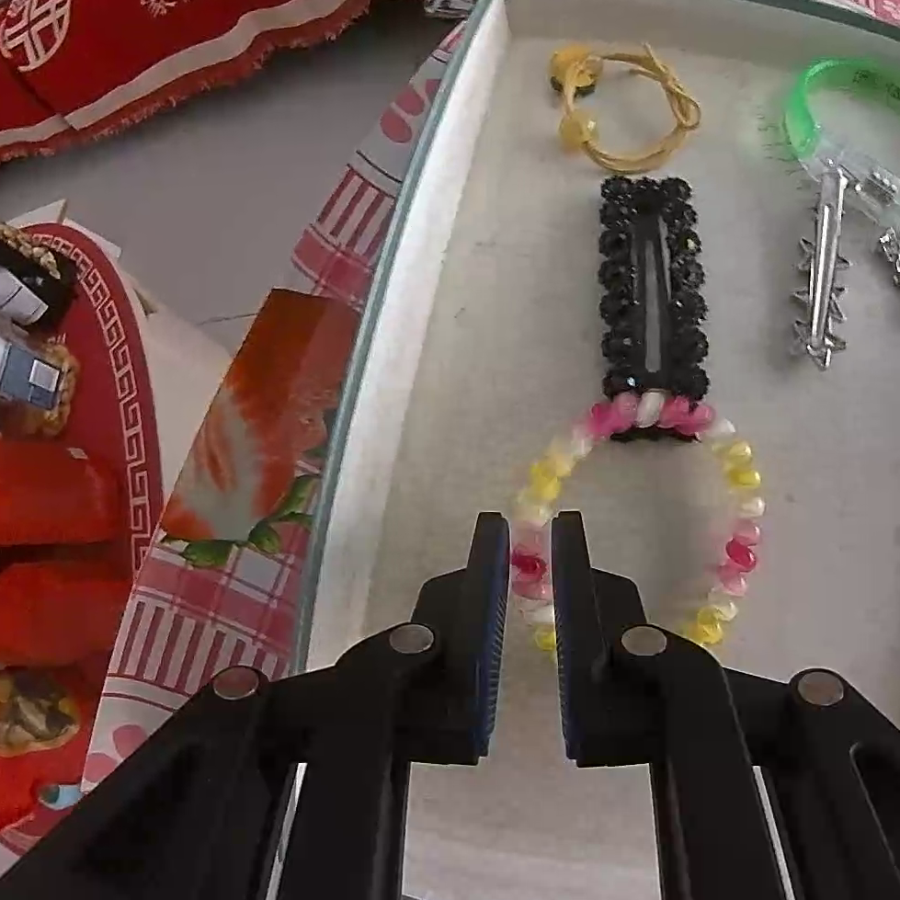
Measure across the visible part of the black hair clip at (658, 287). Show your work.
True size ≈ 2.7 cm
Edges: (603, 289), (701, 287)
Apparent size = √((701 − 603)² + (289 − 287)²) = 98 px
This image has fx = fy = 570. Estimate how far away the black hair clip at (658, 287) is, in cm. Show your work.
Depth = focal length × true size ÷ apparent size = 570 × 2.7 ÷ 98 = 15.7 cm
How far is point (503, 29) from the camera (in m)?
0.185
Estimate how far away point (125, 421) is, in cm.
39.0
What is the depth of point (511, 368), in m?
0.158
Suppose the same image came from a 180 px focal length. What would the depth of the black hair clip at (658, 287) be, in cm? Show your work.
Depth = focal length × true size ÷ apparent size = 180 × 2.7 ÷ 98 = 5.0 cm
